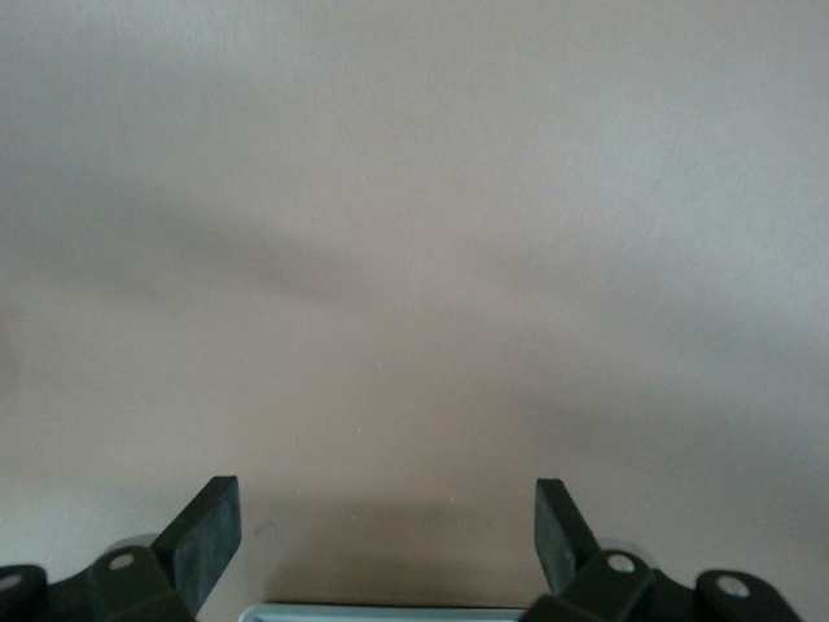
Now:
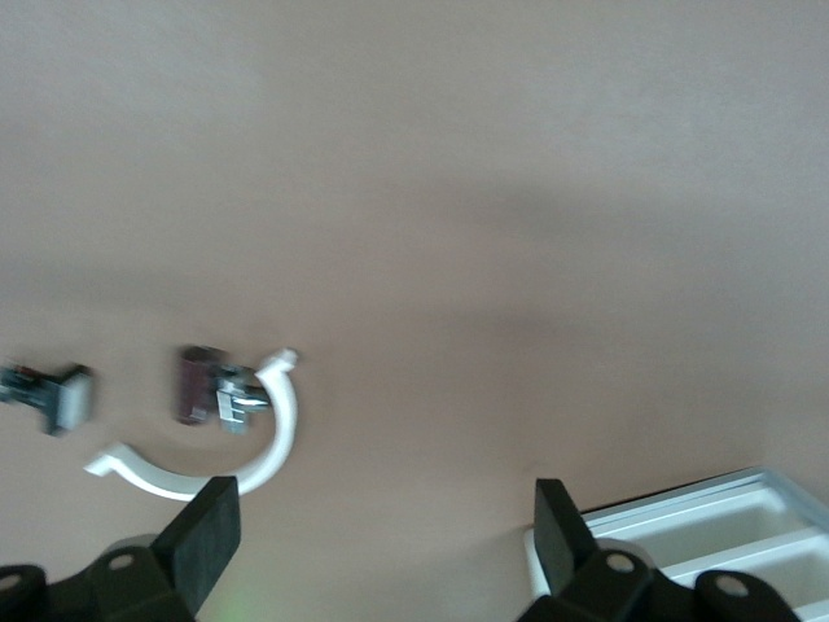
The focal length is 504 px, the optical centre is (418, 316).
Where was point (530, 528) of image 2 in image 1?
[259, 603]
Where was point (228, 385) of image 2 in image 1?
out of view
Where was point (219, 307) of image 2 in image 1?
out of view
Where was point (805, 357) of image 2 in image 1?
[639, 491]
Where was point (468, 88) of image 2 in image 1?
[203, 28]
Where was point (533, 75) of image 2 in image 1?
[290, 31]
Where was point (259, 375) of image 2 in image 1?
out of view
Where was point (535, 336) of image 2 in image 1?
[275, 369]
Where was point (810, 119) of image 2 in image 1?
[668, 183]
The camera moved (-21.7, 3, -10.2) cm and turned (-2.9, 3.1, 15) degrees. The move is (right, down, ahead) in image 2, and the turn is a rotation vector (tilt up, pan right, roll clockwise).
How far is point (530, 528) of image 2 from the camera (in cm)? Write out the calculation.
Match in image 1: (259, 603)
Lens distortion: small
Corrected for the turn = (259, 603) rotated by (2.9, -3.1, -15) degrees = (310, 608)
Shift in x = 310 − 530 = -220 px
Pixels from centre = 310 − 418 = -108 px
Depth = (focal length × move right − pixels from centre × move ahead) ÷ shift = (504 × (-21.7) − (-108) × (-10.2)) ÷ (-220) = (-10936.8 − 1101.6) ÷ (-220) = -12038.4 ÷ (-220) = 54.7 cm
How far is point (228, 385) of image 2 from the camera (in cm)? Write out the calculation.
Match in image 1: out of view, so can't triangulate
Depth by eye ≈ 41.4 cm
